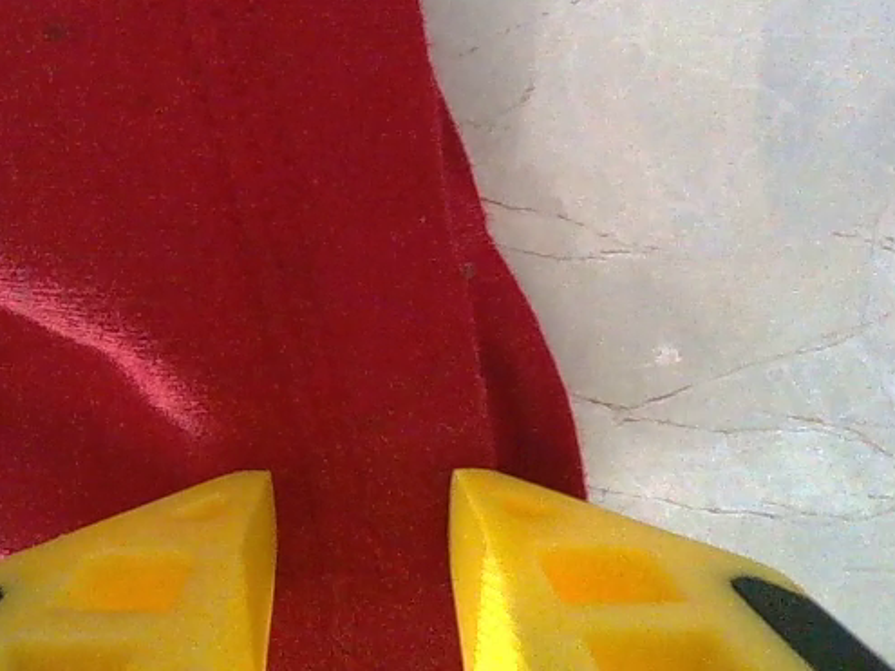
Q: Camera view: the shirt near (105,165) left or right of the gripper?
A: Left.
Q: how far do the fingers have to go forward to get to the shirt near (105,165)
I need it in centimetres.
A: 1.4 cm.
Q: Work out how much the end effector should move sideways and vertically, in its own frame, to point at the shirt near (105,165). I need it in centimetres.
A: Left 3.1 cm, up 4.2 cm.
